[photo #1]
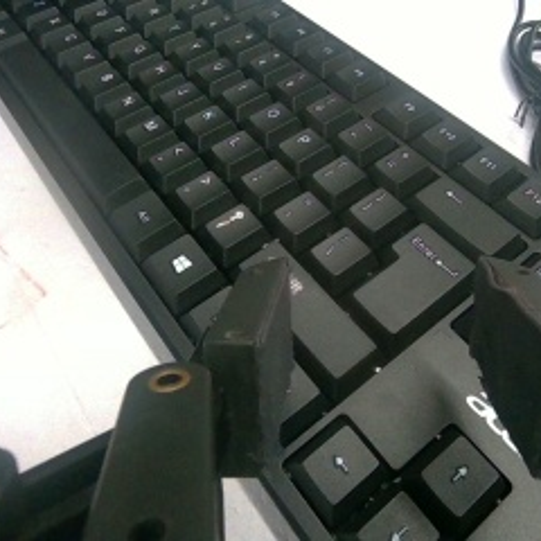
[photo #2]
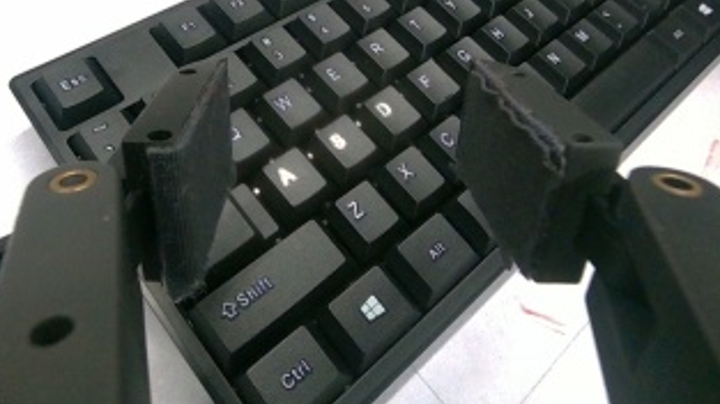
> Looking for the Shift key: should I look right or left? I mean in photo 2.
Left.
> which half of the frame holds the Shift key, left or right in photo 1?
Right.
